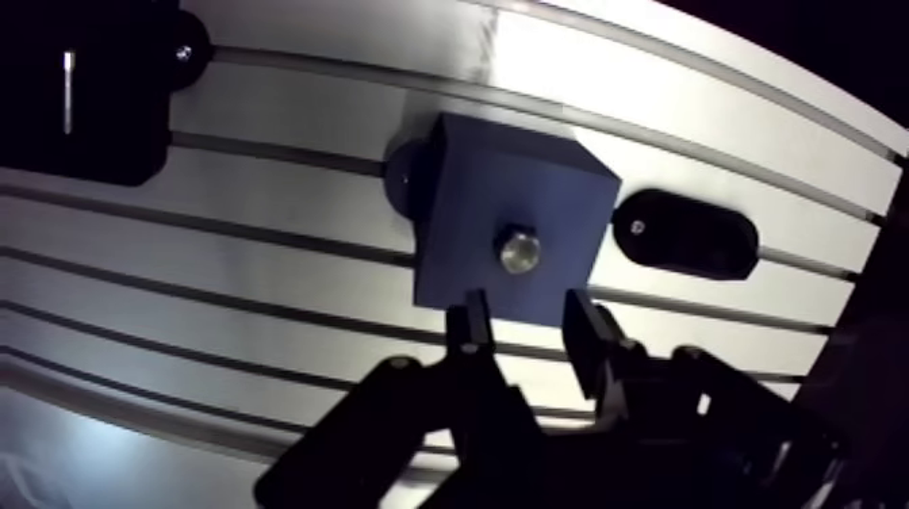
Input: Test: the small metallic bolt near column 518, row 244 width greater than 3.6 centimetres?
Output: No
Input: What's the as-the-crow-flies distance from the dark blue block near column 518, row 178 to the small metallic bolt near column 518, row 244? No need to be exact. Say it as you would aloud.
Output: Three centimetres
